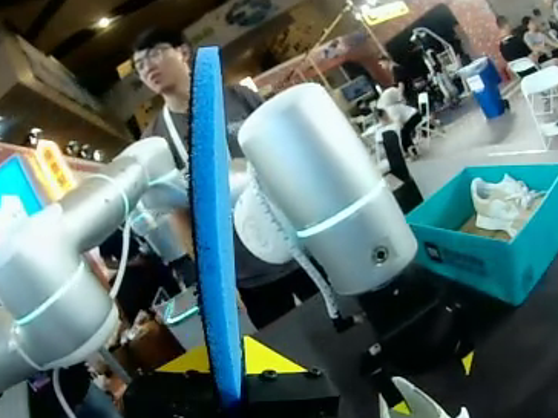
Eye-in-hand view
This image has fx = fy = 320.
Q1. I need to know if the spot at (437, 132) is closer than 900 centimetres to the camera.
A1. Yes.

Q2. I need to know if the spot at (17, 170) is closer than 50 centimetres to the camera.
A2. No.

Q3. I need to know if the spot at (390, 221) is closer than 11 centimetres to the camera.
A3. No.

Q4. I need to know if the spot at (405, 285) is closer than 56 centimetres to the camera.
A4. Yes.

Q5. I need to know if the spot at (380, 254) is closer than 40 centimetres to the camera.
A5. Yes.

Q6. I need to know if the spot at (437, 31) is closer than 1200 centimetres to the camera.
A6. Yes.

